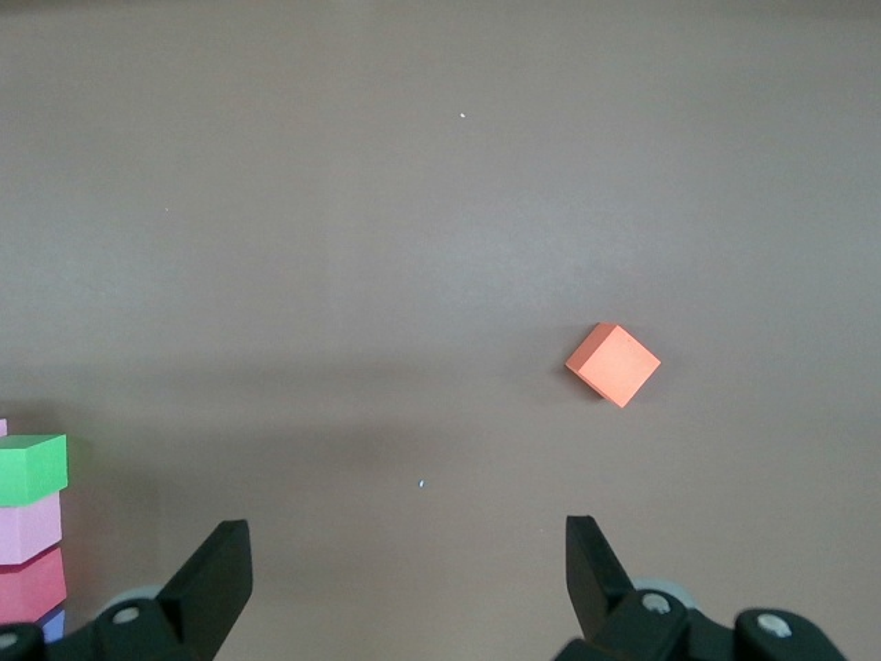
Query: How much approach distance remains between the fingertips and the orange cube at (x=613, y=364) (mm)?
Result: about 365 mm
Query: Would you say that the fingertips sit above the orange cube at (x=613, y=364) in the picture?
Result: no
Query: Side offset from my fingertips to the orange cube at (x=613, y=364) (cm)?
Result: 18.3 cm to the right
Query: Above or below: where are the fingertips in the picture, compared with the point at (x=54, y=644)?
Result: above
